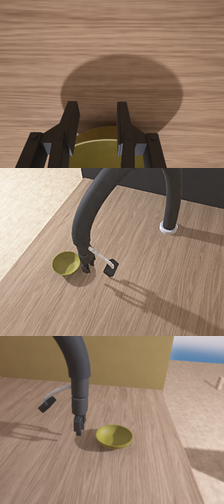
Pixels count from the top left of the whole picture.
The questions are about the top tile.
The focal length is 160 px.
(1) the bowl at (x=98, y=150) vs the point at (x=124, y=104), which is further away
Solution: the bowl at (x=98, y=150)
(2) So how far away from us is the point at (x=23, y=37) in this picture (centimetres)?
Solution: 13.2 centimetres
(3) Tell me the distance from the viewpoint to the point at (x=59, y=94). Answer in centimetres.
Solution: 17.7 centimetres
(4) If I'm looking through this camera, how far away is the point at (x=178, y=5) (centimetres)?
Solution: 11.3 centimetres
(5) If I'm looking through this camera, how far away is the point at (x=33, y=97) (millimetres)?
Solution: 182 millimetres
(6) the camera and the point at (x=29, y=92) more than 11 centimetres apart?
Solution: yep
